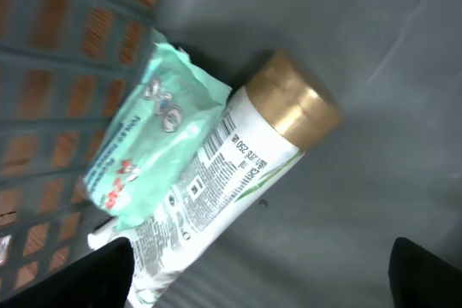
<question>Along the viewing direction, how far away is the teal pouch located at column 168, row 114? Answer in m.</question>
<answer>About 0.149 metres from the camera.</answer>
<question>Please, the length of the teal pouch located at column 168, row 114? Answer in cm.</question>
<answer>10.3 centimetres or so.</answer>
